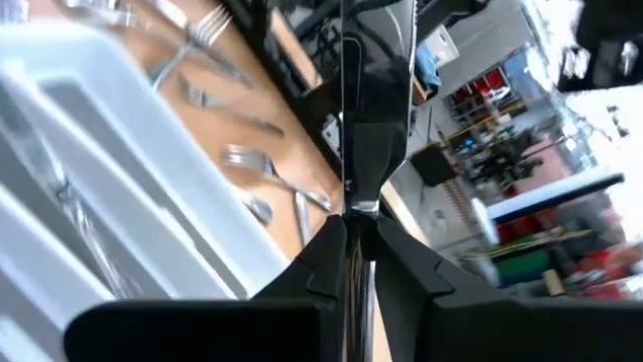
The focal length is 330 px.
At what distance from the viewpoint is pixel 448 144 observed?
4.44 meters

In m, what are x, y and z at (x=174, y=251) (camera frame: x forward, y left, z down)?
(0.266, 0.118, 0.057)

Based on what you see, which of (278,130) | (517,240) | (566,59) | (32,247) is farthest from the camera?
(517,240)

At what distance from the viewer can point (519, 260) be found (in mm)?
3745

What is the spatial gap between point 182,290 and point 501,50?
15.230 feet

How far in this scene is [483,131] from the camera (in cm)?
428.5

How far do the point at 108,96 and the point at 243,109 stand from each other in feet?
0.68

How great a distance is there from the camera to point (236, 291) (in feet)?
0.96

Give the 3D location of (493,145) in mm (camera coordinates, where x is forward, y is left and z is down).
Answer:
(4249, -2228, -460)

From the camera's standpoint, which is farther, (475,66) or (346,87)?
(475,66)

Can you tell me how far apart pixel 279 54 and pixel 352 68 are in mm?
507

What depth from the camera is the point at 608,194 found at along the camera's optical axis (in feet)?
11.28

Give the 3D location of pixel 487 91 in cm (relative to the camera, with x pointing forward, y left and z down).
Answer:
(421.8, -213.6, -114.9)

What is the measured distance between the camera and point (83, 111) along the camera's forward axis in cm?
26.1

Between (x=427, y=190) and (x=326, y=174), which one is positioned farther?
(x=427, y=190)

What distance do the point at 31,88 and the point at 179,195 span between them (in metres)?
0.13

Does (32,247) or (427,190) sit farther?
(427,190)

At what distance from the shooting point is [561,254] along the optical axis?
11.841ft

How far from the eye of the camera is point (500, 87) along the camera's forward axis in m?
4.16

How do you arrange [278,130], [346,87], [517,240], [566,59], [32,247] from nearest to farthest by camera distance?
1. [346,87]
2. [32,247]
3. [566,59]
4. [278,130]
5. [517,240]

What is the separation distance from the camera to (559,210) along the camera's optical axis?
362.9 centimetres

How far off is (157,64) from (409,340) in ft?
1.27
